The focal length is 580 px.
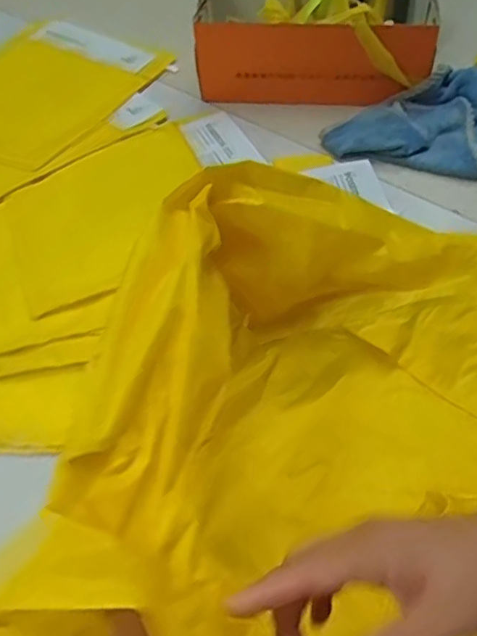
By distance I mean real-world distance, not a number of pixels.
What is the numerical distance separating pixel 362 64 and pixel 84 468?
61.2 centimetres

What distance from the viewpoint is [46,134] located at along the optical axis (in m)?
0.773

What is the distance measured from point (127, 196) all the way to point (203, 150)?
114 millimetres

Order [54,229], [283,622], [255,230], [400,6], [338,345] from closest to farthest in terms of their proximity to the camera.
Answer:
1. [283,622]
2. [255,230]
3. [338,345]
4. [54,229]
5. [400,6]

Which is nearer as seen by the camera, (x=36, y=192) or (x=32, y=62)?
(x=36, y=192)

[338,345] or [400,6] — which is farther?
[400,6]

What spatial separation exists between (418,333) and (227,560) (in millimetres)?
257

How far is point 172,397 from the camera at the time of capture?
13.02 inches

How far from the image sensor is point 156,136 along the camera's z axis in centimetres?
73.2

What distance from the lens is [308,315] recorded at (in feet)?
1.750

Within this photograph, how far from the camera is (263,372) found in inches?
20.50

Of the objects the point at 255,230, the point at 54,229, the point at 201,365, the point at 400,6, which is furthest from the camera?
the point at 400,6

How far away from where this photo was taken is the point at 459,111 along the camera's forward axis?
28.37 inches

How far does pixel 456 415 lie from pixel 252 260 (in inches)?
8.91

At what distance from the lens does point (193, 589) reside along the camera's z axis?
28.9 cm

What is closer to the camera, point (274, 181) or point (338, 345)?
point (274, 181)

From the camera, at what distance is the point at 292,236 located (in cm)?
48.7

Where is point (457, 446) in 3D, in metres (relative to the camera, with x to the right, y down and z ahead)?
(0.188, 0.110, 0.498)

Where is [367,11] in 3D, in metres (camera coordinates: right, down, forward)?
(0.153, -0.364, 0.670)

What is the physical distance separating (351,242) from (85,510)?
0.315m

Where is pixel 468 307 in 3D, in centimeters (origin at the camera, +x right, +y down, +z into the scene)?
(21.5, -1.0, 53.5)

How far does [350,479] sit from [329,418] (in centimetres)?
5.4

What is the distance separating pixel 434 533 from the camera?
11.22 inches
